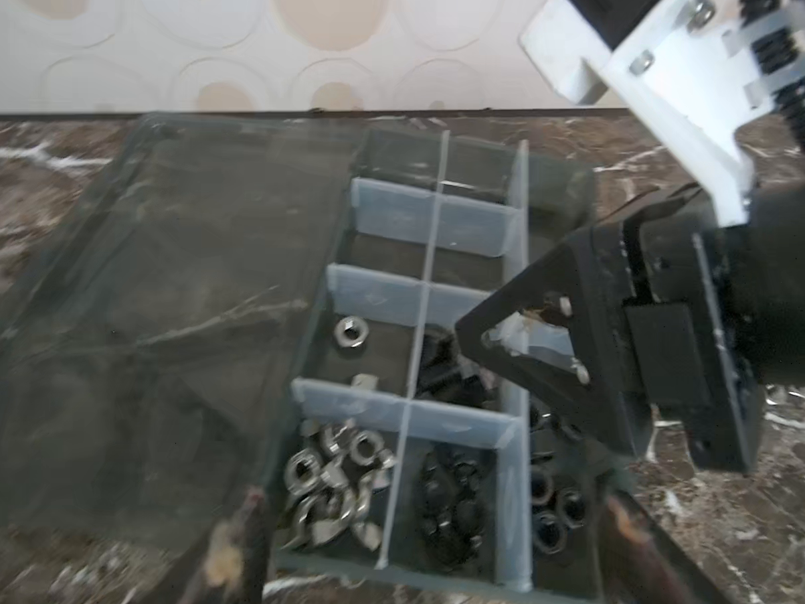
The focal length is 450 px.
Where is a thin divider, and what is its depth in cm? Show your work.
Position in the image: (429, 254)
Edges: (382, 568), (449, 133)
Apparent span = sqrt((449 - 382)**2 + (568 - 133)**2) = 440 px
Real span ~ 28.4 cm
Depth = focal length * real span / apparent span = 450 * 28.4 / 440 = 29.0 cm
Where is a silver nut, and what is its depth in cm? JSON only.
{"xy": [353, 329], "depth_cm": 32.2}
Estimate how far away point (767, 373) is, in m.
0.128
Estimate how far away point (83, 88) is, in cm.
42.5
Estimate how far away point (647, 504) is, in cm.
28.5
